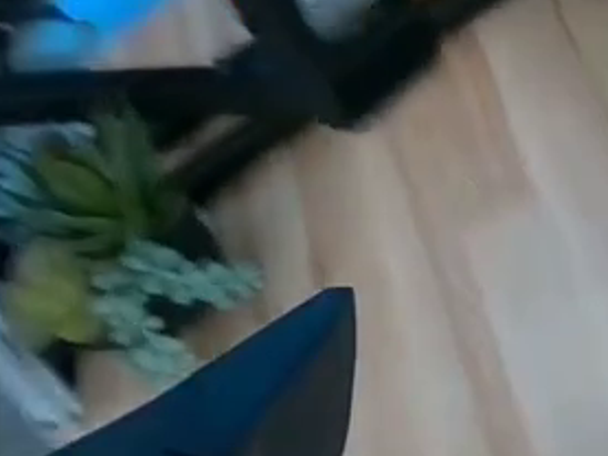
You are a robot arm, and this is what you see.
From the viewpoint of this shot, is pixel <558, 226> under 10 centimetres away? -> No
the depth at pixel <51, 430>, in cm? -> Around 48.0 centimetres
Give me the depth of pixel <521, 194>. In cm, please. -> Around 31.9 centimetres
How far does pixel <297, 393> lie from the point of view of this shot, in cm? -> Around 8.0 centimetres
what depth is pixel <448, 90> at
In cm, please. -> Around 36.6 centimetres
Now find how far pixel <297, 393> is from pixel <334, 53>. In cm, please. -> Around 7.4 centimetres
